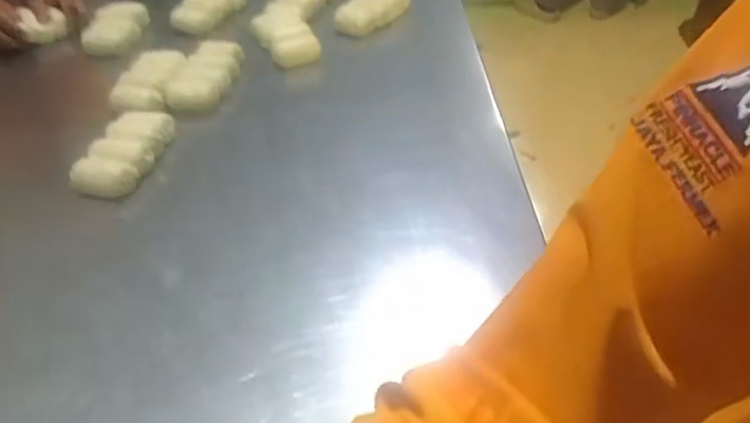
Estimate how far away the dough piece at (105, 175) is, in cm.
81.3
